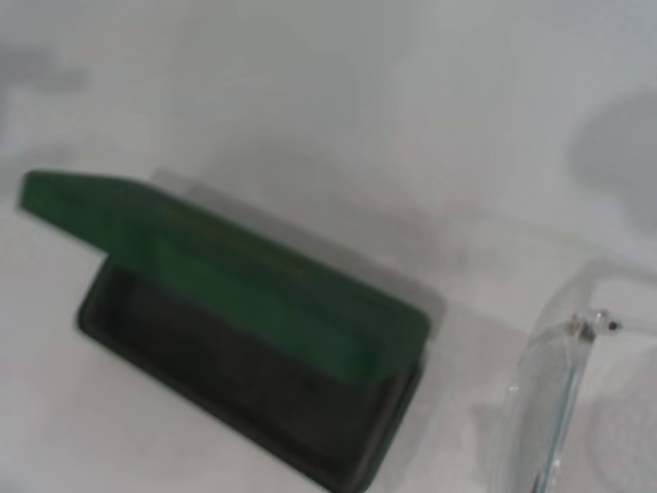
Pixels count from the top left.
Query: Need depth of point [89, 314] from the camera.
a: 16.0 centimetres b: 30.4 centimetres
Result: b
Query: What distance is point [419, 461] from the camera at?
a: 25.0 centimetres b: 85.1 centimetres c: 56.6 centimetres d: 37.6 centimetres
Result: a
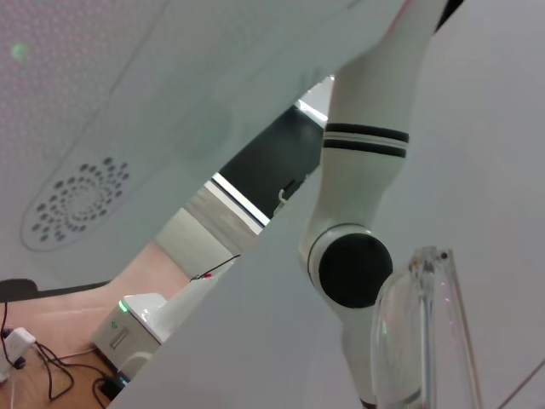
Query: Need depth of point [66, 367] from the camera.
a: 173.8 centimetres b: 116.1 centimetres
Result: a
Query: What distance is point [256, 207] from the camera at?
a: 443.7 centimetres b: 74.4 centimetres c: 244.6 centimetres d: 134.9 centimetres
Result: a
